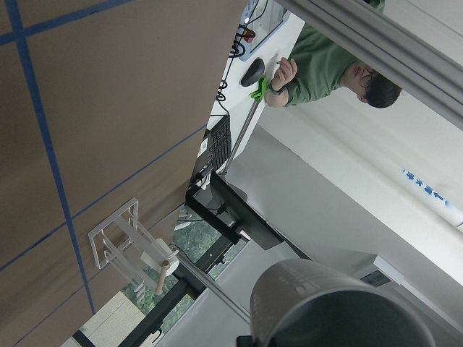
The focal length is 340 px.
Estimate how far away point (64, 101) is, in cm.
40.9
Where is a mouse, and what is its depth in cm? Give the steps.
Pixel: (255, 72)
Edges: (241, 84), (263, 62)
Span in pixels = √((263 - 241)² + (84 - 62)²) = 31 px
Physical span ≈ 10.3 cm
Distance from the camera = focal length · physical span / span in pixels = 340 · 10.3 / 31 = 113.0 cm
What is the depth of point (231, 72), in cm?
102.9
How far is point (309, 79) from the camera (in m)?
1.487
